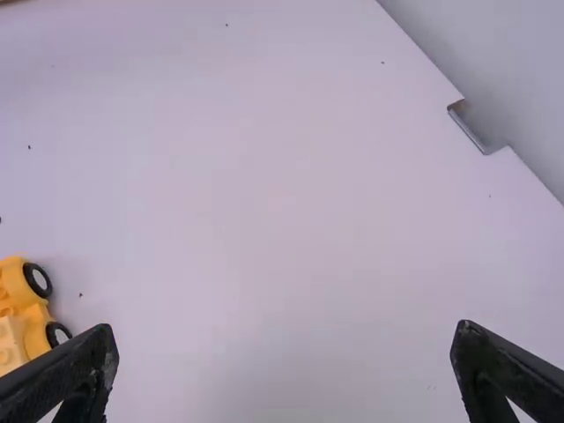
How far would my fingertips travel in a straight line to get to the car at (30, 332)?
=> Approximately 20.6 cm.
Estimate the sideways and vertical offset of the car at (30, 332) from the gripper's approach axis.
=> Left: 16.1 cm; down: 8.9 cm.
